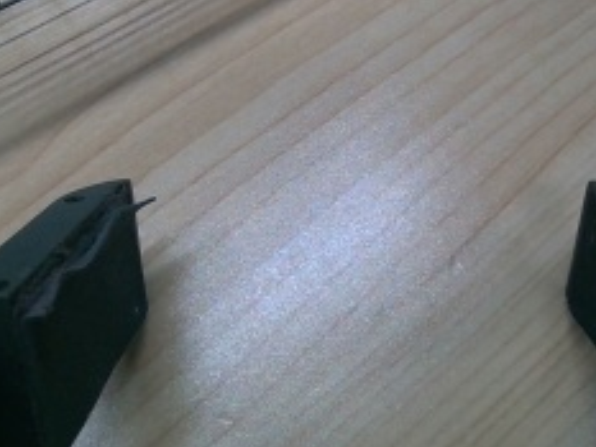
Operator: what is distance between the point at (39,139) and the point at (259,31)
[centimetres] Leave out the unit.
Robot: 5.4
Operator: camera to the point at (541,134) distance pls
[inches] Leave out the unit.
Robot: 4.6
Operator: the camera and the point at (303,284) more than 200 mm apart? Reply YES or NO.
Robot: NO
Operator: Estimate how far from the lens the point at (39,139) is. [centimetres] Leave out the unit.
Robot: 12.0
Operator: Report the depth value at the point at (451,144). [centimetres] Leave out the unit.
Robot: 11.6
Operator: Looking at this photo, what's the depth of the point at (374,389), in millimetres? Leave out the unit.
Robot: 96
